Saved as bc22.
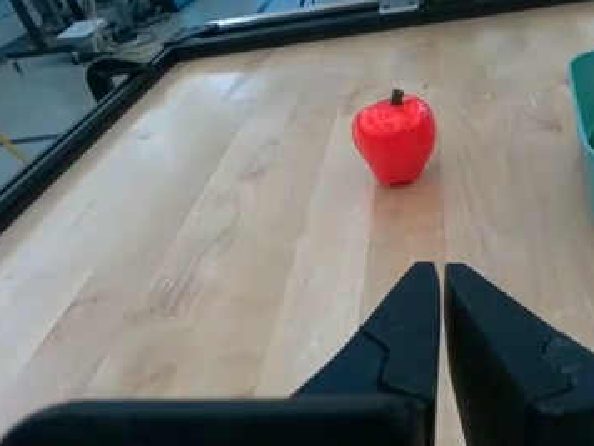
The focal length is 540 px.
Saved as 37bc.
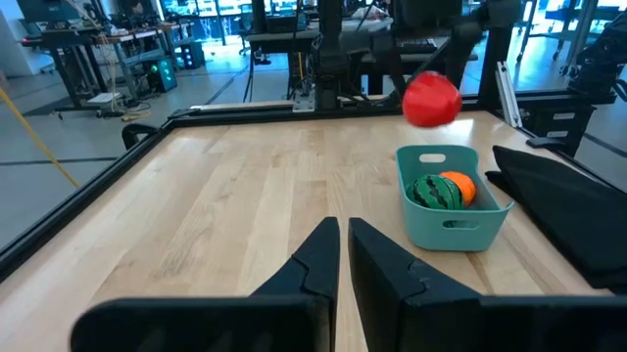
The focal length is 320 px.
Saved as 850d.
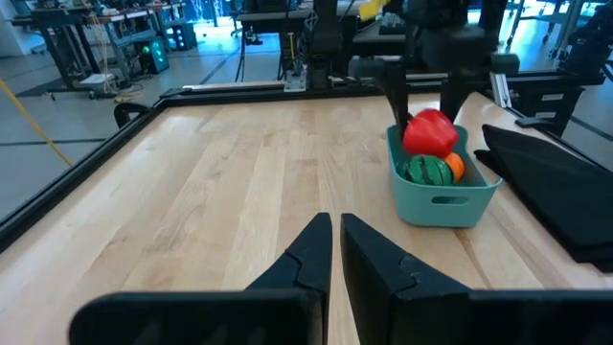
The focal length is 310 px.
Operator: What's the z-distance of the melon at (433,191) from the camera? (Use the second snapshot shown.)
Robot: 33.4 cm
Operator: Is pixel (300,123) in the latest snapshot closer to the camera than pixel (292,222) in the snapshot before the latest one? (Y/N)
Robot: N
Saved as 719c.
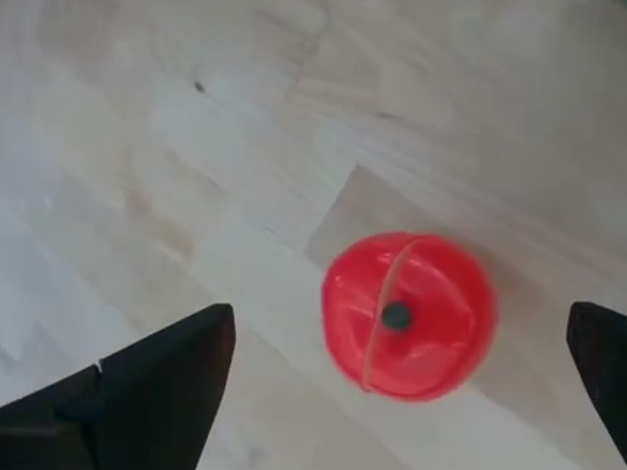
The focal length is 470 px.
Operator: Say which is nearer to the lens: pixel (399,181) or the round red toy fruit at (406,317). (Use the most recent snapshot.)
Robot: The round red toy fruit at (406,317)
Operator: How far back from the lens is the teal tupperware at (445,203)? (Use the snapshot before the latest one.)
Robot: 31.3 cm
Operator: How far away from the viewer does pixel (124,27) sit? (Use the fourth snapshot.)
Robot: 26.8 cm
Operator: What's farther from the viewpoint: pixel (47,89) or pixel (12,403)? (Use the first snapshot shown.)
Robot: Pixel (47,89)
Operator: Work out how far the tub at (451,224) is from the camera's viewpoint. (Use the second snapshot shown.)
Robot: 31.9 cm
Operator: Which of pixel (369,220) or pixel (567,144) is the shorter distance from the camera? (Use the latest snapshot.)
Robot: Pixel (567,144)
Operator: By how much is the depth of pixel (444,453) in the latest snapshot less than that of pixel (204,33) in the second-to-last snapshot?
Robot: 444.2 cm
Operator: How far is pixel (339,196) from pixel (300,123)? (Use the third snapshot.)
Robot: 25.3 cm
